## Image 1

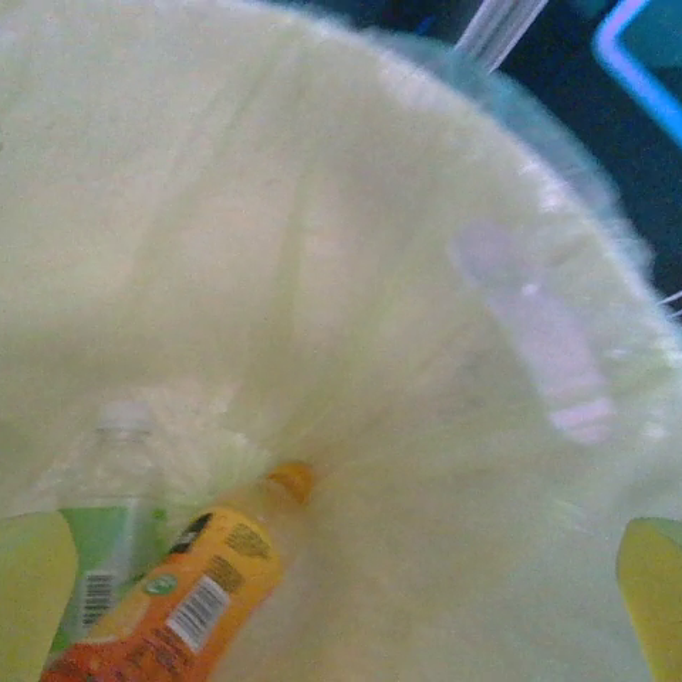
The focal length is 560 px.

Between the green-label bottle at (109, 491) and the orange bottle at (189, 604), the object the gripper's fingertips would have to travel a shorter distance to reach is the orange bottle.
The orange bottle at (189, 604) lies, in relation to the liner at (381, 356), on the left side of it in the image.
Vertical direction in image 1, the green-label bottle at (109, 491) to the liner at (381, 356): up.
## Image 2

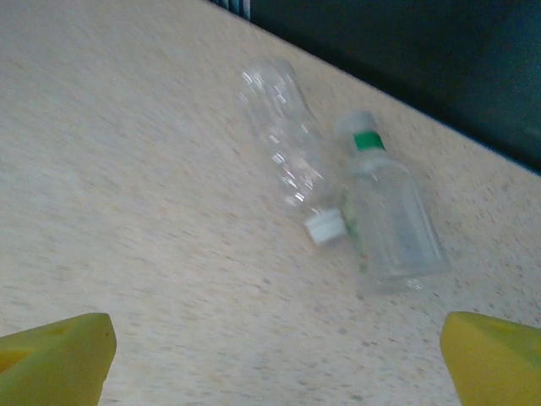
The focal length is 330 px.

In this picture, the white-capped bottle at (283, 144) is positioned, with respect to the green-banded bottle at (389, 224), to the left.
